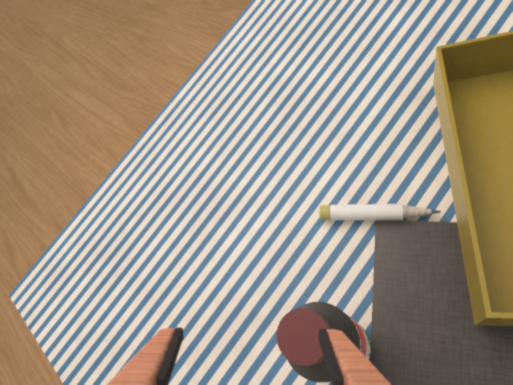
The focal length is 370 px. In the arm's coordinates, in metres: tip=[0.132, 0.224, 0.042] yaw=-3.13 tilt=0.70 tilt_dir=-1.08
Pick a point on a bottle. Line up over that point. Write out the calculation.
Bottle: pixel (305, 338)
Going straight down, the gripper lands at: (314, 346)
Error right in the picture ≈ -0.005 m
Error up in the picture ≈ 0.004 m
Picture right, in the arm's axes = (cos(yaw), sin(yaw)) = (cos(-3.13), sin(-3.13)) = (-1.000, -0.012)
Picture up, in the arm's axes = (-sin(yaw), cos(yaw)) = (0.012, -1.000)
Move = error right × picture right + error up × picture up = -0.005 × (-1.000, -0.012) + 0.004 × (0.012, -1.000) = (0.005, -0.004) m
Target = tip + move = (0.132, 0.224) + (0.005, -0.004) = (0.137, 0.220) m
Length of the move = √(0.005² + (-0.004)²) = 0.006 m
Lined up before the move (within 0.02 m)? 0.006 < 0.02, so yes
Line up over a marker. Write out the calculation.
Marker: pixel (372, 212)
Going straight down, the gripper lands at: (314, 346)
Error right in the picture ≈ 0.034 m
Error up in the picture ≈ 0.125 m
Picture right, in the arm's axes = (cos(yaw), sin(yaw)) = (cos(-3.13), sin(-3.13)) = (-1.000, -0.012)
Picture up, in the arm's axes = (-sin(yaw), cos(yaw)) = (0.012, -1.000)
Move = error right × picture right + error up × picture up = 0.034 × (-1.000, -0.012) + 0.125 × (0.012, -1.000) = (-0.033, -0.125) m
Target = tip + move = (0.132, 0.224) + (-0.033, -0.125) = (0.099, 0.099) m
Length of the move = √((-0.033)² + (-0.125)²) = 0.129 m
Lined up before the move (within 0.02 m)? 0.129 ≥ 0.02, so no
